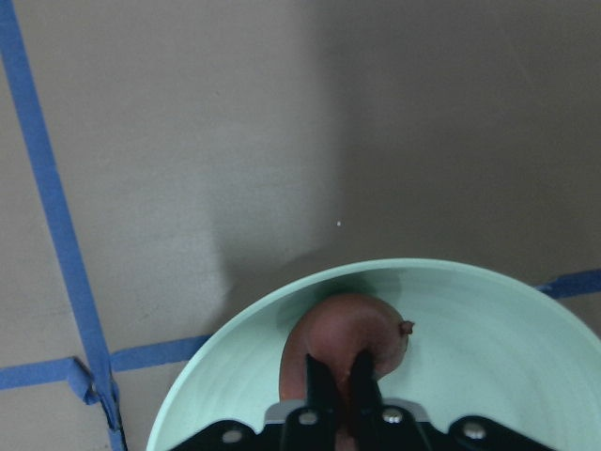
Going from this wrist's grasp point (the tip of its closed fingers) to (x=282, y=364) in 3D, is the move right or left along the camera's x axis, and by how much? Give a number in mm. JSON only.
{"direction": "left", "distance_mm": 21}

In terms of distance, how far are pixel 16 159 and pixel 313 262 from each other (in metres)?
0.128

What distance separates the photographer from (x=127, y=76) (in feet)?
0.560

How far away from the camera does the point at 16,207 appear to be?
0.587 ft

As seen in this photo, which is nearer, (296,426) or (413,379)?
(296,426)

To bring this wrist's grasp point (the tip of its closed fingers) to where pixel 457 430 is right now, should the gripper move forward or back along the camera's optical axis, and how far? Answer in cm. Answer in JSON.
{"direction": "back", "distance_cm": 5.4}

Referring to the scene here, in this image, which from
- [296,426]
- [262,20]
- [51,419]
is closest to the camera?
[296,426]

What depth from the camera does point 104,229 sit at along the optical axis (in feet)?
0.593

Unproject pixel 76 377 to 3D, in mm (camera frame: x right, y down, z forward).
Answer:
(-99, 66, 190)

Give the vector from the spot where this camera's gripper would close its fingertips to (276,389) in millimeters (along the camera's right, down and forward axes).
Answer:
(-24, 12, 25)

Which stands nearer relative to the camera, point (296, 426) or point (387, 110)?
point (296, 426)

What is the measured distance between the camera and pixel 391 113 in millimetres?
173

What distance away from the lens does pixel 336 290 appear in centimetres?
17.4

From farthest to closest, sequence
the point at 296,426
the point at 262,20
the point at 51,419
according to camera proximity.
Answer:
the point at 51,419, the point at 262,20, the point at 296,426

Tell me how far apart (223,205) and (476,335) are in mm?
118

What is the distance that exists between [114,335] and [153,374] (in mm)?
24

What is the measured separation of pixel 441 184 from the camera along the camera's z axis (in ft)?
0.583

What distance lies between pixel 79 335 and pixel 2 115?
3.77 inches

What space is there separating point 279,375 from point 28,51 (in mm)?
160

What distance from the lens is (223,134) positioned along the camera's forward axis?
6.87 inches

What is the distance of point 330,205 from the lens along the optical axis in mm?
179

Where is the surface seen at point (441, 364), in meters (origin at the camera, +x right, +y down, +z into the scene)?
(0.059, 0.058, 0.186)

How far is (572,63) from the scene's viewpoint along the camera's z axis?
0.170 meters

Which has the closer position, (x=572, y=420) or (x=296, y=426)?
(x=296, y=426)

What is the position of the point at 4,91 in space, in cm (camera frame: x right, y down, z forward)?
(-11.8, -5.4, 17.1)

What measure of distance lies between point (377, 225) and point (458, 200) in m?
0.035

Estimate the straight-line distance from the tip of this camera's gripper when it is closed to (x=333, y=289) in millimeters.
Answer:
35
